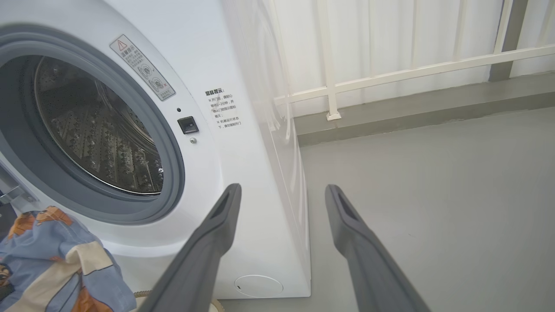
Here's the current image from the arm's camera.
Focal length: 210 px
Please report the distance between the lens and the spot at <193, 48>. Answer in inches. Estimated at 8.1 inches.
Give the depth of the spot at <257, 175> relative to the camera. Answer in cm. Its depth is about 28.2 centimeters.
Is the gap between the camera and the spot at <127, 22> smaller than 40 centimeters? yes
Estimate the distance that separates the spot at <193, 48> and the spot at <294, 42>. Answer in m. About 0.796 meters.
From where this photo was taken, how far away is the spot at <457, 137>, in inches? Approximately 32.4 inches.
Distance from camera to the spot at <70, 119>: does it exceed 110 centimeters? no
